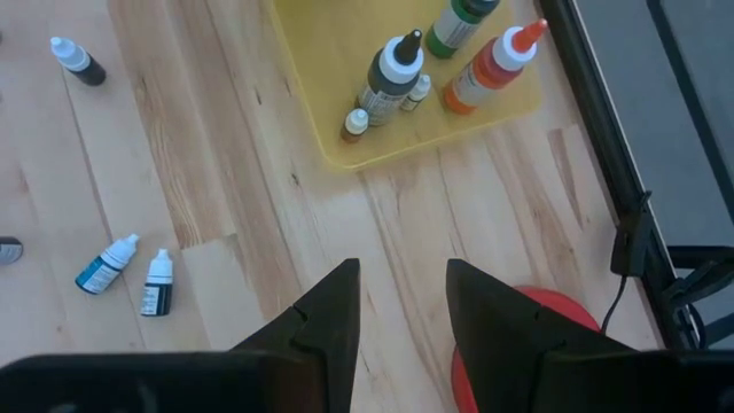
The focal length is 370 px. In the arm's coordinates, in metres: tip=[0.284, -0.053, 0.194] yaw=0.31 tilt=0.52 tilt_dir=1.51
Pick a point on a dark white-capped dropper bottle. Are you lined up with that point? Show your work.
Dark white-capped dropper bottle: at (75, 59)
Going straight down, the gripper lands at: (332, 259)
Gap right in the image ≈ -0.187 m
Gap up in the image ≈ 0.141 m
Image right, in the arm's axes = (cos(yaw), sin(yaw)) = (cos(0.31), sin(0.31)) = (0.952, 0.305)
Image up, in the arm's axes = (-sin(yaw), cos(yaw)) = (-0.305, 0.952)
Move = gap right × image right + gap up × image up = -0.187 × (0.952, 0.305) + 0.141 × (-0.305, 0.952) = (-0.221, 0.077) m
Goal = tip + move = (0.284, -0.053) + (-0.221, 0.077) = (0.063, 0.024) m
Length of the move = √((-0.221)² + 0.077²) = 0.234 m
Lined up (within 0.02 m)? 0.234 ≥ 0.02, so no
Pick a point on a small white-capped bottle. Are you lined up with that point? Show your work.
Small white-capped bottle: at (98, 275)
Going straight down, the gripper lands at: (332, 259)
Gap right in the image ≈ -0.167 m
Gap up in the image ≈ -0.011 m
Image right, in the arm's axes = (cos(yaw), sin(yaw)) = (cos(0.31), sin(0.31)) = (0.952, 0.305)
Image up, in the arm's axes = (-sin(yaw), cos(yaw)) = (-0.305, 0.952)
Move = gap right × image right + gap up × image up = -0.167 × (0.952, 0.305) + (-0.011) × (-0.305, 0.952) = (-0.156, -0.061) m
Goal = tip + move = (0.284, -0.053) + (-0.156, -0.061) = (0.128, -0.114) m
Length of the move = √((-0.156)² + (-0.061)²) = 0.168 m
Lined up (within 0.02 m)? 0.168 ≥ 0.02, so no
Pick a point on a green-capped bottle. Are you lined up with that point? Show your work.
Green-capped bottle: at (457, 24)
Going straight down, the gripper lands at: (332, 259)
Gap right in the image ≈ 0.097 m
Gap up in the image ≈ 0.194 m
Image right, in the arm's axes = (cos(yaw), sin(yaw)) = (cos(0.31), sin(0.31)) = (0.952, 0.305)
Image up, in the arm's axes = (-sin(yaw), cos(yaw)) = (-0.305, 0.952)
Move = gap right × image right + gap up × image up = 0.097 × (0.952, 0.305) + 0.194 × (-0.305, 0.952) = (0.033, 0.214) m
Goal = tip + move = (0.284, -0.053) + (0.033, 0.214) = (0.317, 0.161) m
Length of the move = √(0.033² + 0.214²) = 0.217 m
Lined up (within 0.02 m)? 0.217 ≥ 0.02, so no
